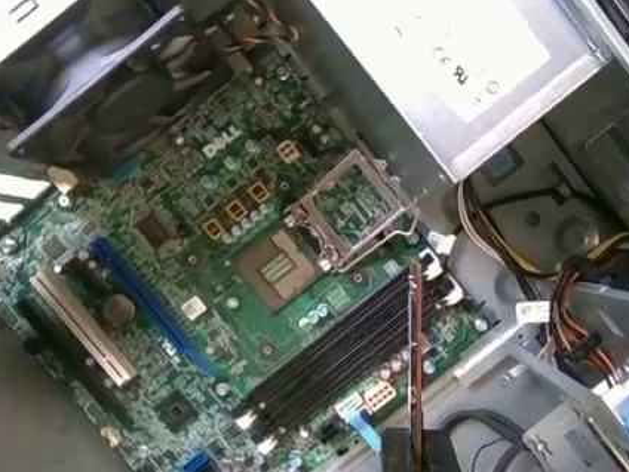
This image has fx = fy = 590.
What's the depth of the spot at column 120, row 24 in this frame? 24.6 centimetres from the camera.
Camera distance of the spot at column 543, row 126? Approximately 37.9 centimetres.
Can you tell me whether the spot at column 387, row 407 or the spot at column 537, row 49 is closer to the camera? Looks like the spot at column 537, row 49.
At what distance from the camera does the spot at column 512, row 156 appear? Looks like 37.9 centimetres.
